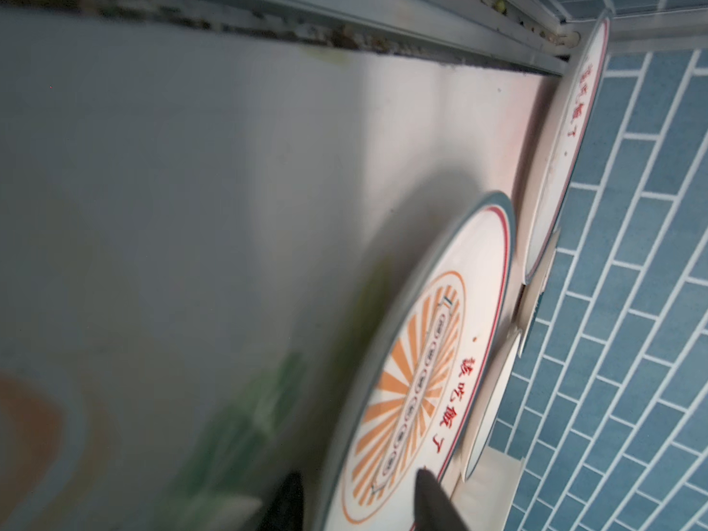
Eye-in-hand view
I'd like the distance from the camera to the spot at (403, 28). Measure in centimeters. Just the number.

9.0

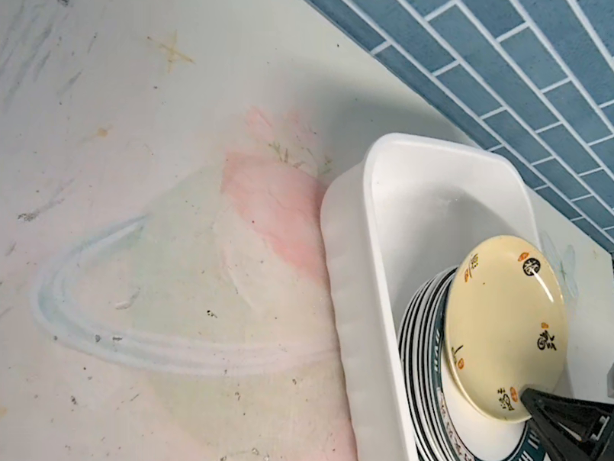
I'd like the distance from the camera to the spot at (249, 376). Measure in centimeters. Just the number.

34.3

